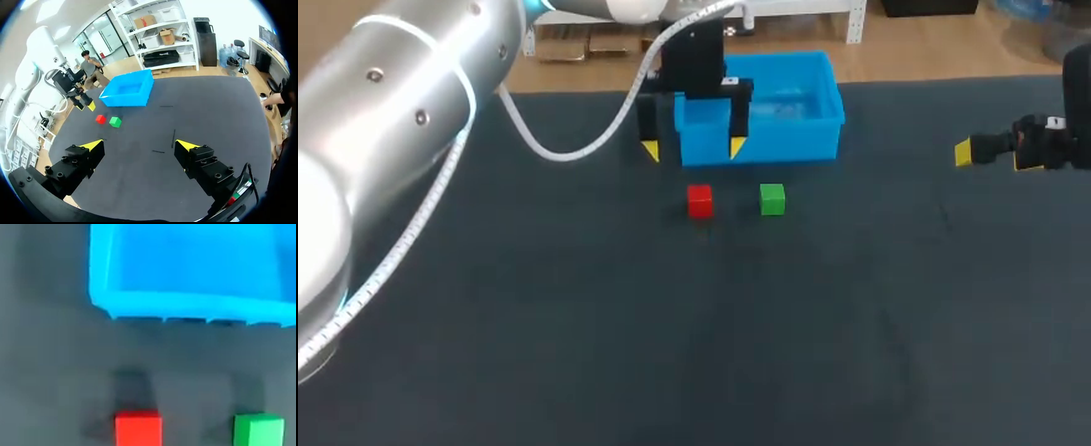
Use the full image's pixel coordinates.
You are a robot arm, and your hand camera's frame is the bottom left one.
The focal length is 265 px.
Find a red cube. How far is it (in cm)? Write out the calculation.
Position in the image: (139, 434)
Endpoints: (114, 435), (162, 435)
Apparent span = 162 - 114 = 48 px
True span: about 3.1 cm
Depth = focal length * true span / apparent span = 265 * 3.1 / 48 = 17.1 cm
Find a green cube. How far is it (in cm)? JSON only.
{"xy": [258, 436], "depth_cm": 16.8}
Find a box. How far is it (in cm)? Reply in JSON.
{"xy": [231, 304], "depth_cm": 12.6}
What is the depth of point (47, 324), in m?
0.196
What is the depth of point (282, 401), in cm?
19.6
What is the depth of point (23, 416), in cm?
19.6
